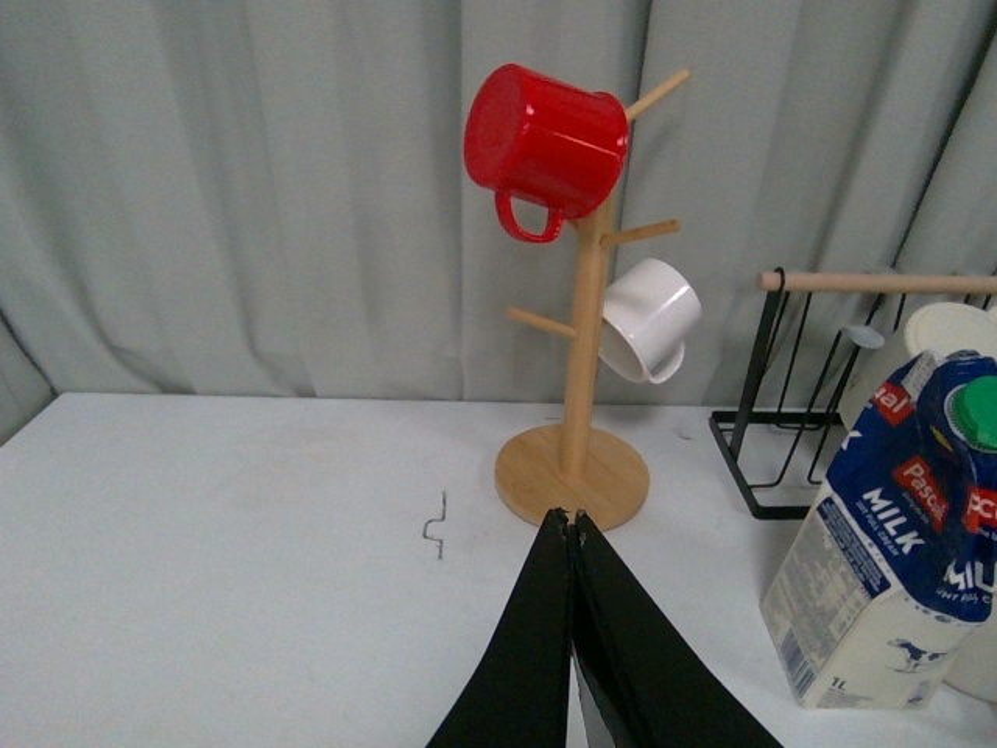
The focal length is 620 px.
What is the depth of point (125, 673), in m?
0.370
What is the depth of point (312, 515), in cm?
48.2
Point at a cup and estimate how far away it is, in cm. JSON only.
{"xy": [546, 141], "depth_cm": 32.1}
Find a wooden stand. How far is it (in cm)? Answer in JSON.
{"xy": [569, 466], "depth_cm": 49.6}
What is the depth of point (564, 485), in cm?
49.2
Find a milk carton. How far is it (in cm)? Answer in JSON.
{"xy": [880, 588], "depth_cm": 29.7}
